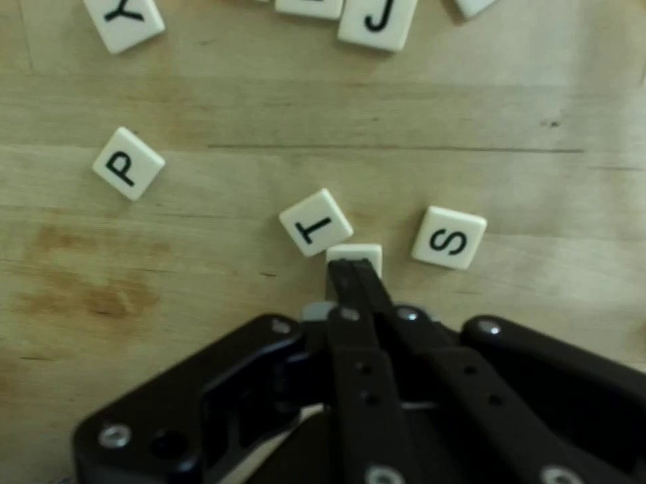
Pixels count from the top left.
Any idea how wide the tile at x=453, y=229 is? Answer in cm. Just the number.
1.9
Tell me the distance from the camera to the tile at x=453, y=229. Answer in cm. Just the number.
15.9
